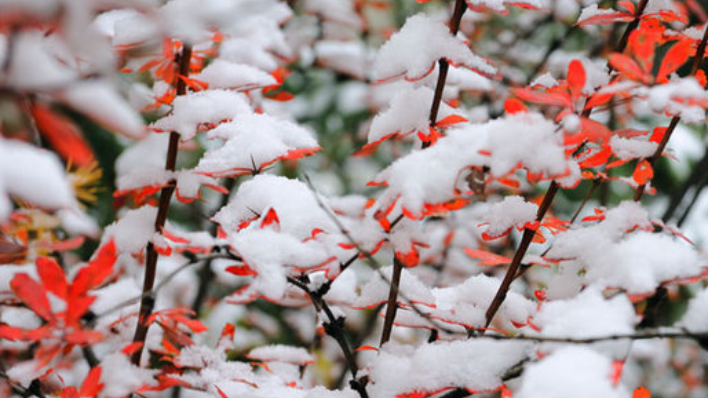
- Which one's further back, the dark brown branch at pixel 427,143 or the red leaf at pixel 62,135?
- The dark brown branch, it's more distant.
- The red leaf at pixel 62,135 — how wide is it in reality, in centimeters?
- Close to 1.1 cm.
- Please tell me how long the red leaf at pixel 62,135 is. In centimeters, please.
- My estimate is 2.7 cm.
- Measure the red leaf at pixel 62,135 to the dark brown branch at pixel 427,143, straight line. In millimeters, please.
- The distance is about 224 mm.
